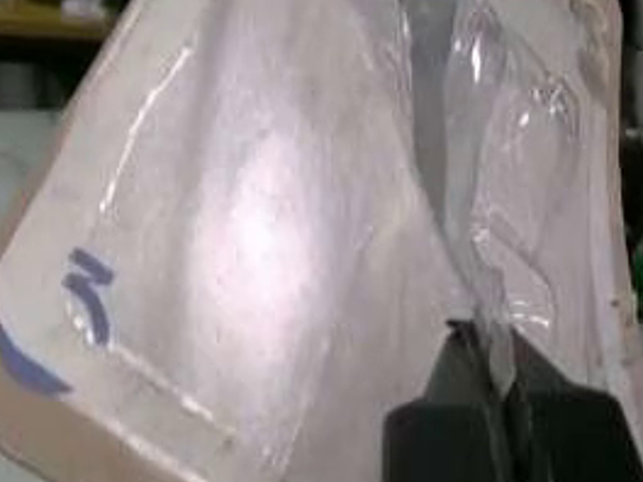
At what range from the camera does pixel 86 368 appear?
0.157 meters

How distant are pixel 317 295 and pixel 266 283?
0.036 feet

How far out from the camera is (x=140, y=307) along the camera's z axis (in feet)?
0.544

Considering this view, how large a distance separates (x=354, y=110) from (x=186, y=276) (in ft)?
0.171

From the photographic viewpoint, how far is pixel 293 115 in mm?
193

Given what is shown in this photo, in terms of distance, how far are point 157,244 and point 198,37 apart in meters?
0.042

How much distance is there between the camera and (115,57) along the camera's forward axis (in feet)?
0.620

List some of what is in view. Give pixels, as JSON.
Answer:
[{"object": "clear plastic blister pack", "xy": [317, 239]}]

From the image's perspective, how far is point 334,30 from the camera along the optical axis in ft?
0.663

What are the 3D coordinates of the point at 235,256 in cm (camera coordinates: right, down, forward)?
(-1.8, 0.3, 17.5)

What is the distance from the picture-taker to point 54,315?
16.0cm

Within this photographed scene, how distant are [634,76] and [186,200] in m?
0.951

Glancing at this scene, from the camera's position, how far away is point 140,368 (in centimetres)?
15.9

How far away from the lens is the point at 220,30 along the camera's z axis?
196mm

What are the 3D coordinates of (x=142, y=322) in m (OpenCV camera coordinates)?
(-0.036, 0.013, 0.164)
